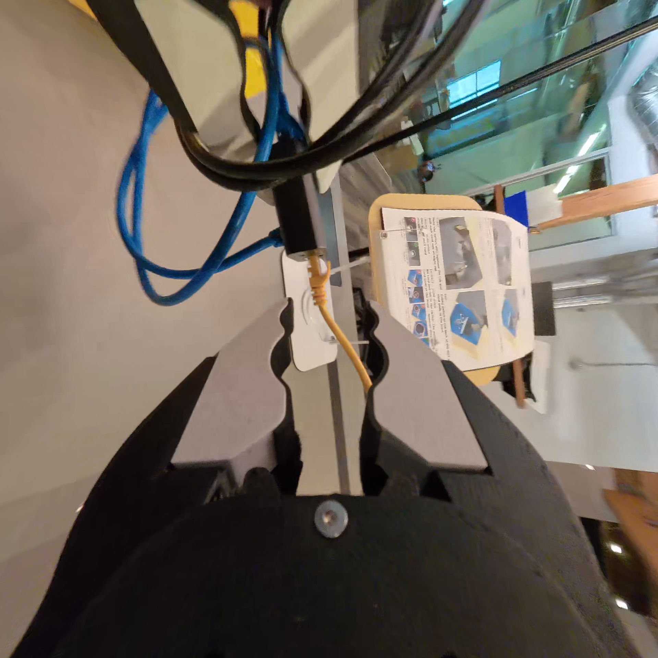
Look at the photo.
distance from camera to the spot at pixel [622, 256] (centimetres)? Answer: Close to 333.7 cm.
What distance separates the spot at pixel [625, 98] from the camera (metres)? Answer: Estimated at 2.909 m.
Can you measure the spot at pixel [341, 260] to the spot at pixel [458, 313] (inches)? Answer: It's about 13.2 in.
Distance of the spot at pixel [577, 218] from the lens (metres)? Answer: Roughly 2.166 m.
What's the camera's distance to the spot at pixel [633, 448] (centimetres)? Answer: The camera is 351.3 cm from the spot at pixel [633, 448].
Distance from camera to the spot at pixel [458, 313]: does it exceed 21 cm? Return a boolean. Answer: True
